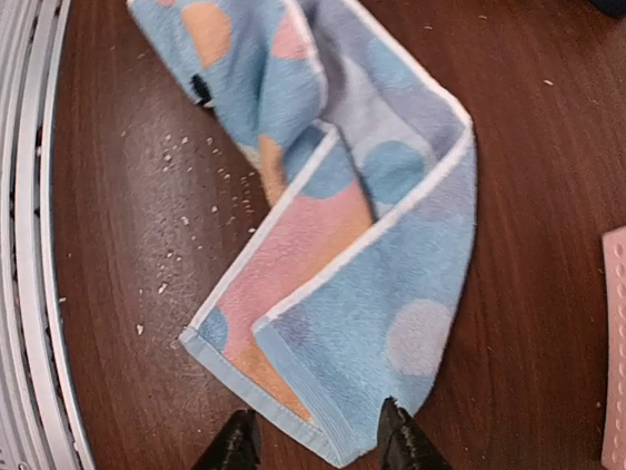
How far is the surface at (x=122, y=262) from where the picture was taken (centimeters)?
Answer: Somewhere near 23.5 centimeters.
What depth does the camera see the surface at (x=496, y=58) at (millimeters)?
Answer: Maybe 258 millimeters.
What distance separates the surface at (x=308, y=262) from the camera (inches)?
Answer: 8.6 inches from the camera.
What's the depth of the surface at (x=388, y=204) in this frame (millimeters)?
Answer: Approximately 237 millimeters.
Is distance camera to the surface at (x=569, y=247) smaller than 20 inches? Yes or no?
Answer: yes
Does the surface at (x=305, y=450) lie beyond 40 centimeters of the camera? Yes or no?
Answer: no
